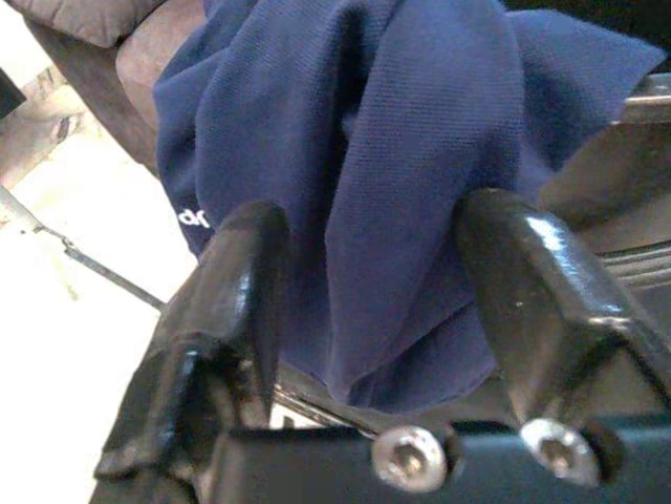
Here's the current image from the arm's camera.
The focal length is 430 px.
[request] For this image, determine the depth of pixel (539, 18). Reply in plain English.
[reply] Looks like 9.1 centimetres.
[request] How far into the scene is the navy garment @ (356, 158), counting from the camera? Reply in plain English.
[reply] 9.2 centimetres from the camera.
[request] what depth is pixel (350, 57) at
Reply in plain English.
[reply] Pixel (350, 57) sits about 9.0 centimetres away.
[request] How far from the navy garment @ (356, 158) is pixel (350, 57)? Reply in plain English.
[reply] Looks like 2.1 centimetres.
